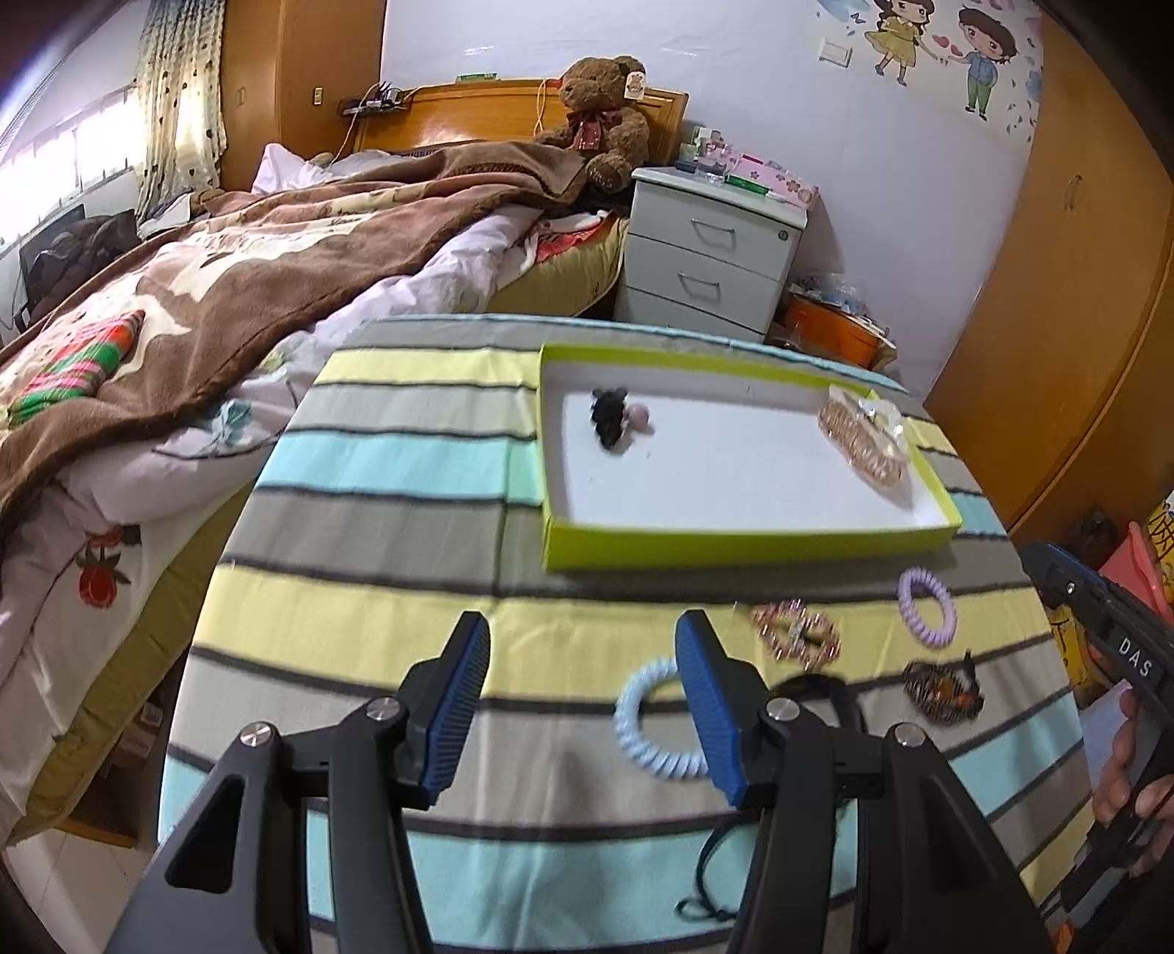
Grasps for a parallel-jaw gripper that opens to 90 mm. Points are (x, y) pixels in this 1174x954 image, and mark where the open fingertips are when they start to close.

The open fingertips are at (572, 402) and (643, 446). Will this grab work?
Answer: Yes

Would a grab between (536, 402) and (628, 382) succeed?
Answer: No

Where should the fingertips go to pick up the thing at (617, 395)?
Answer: [[571, 414], [662, 434]]

